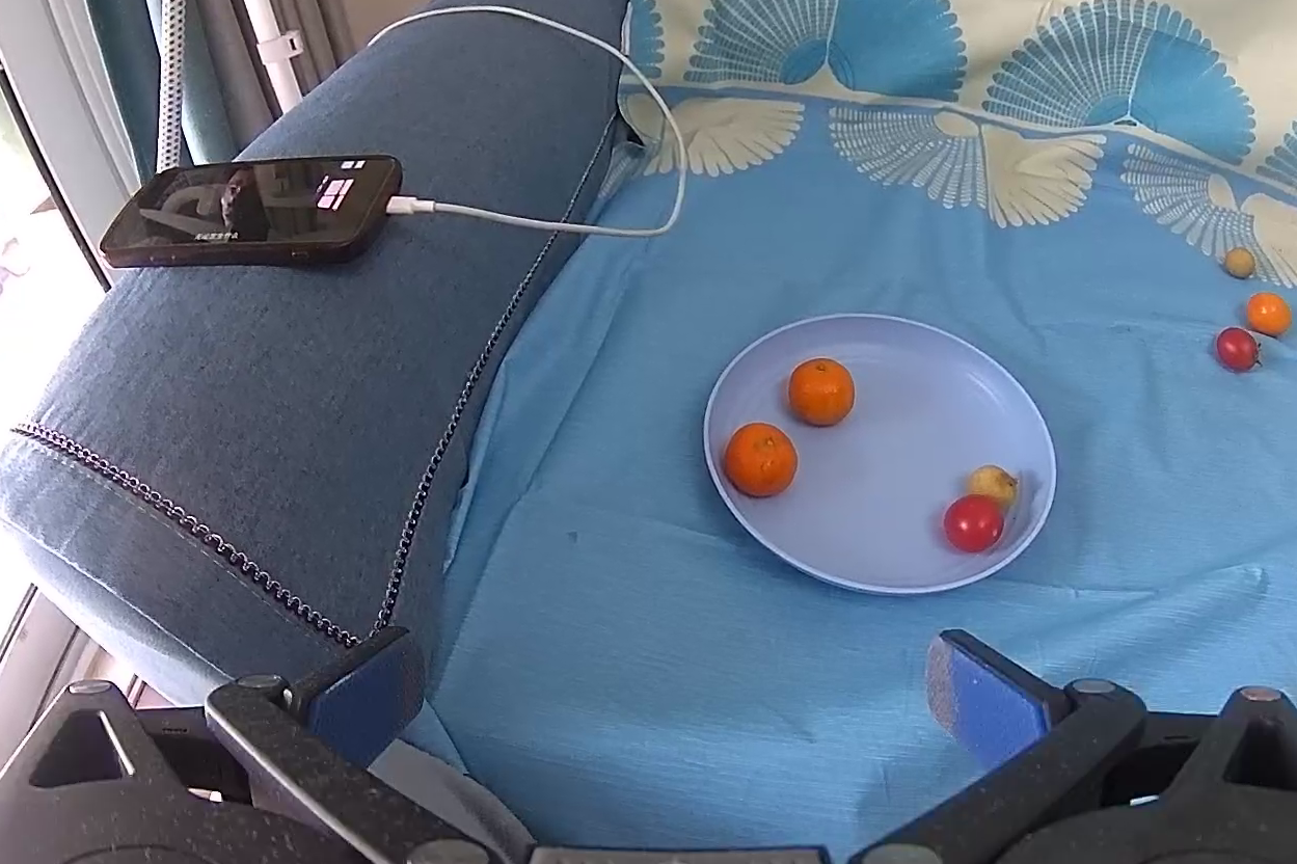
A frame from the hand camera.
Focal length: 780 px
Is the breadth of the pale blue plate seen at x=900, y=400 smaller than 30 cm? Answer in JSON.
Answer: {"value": true}
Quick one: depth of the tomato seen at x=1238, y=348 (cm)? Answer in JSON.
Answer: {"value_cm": 44}
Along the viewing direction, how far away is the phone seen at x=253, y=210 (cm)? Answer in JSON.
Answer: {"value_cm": 32}
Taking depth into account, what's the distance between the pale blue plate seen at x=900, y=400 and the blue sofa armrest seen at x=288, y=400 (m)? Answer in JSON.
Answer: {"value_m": 0.33}
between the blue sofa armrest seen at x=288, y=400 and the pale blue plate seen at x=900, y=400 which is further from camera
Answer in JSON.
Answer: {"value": "pale blue plate"}
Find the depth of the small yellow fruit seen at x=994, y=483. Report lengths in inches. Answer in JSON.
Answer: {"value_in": 15}
